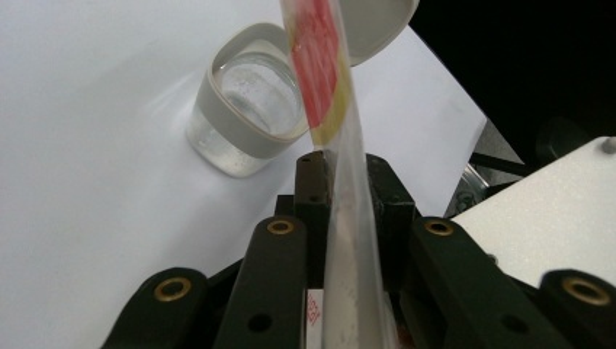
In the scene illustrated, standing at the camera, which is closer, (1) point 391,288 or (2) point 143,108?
(1) point 391,288

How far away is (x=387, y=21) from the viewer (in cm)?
18.6

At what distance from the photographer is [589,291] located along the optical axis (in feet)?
0.202

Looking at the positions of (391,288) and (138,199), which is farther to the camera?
(138,199)

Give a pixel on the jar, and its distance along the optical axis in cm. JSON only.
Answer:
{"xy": [250, 102], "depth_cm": 29.5}

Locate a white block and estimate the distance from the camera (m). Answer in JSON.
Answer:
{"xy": [552, 211], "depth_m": 0.107}

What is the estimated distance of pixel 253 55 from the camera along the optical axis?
0.736 feet

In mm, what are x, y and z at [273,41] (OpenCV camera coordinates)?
(-24, -94, 221)

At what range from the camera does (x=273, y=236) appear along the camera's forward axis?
0.243 feet

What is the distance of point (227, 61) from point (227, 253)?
0.494 feet

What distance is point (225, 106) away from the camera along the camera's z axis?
0.600ft

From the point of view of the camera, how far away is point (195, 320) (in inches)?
2.18

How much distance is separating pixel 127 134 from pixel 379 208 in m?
0.235

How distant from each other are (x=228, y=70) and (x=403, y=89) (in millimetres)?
264

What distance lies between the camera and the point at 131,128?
0.250 m

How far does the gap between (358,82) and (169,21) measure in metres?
0.207

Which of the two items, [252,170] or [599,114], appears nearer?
[252,170]

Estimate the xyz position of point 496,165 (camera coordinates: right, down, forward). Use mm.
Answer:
(829, -43, 1382)

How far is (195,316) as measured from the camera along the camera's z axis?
55 mm
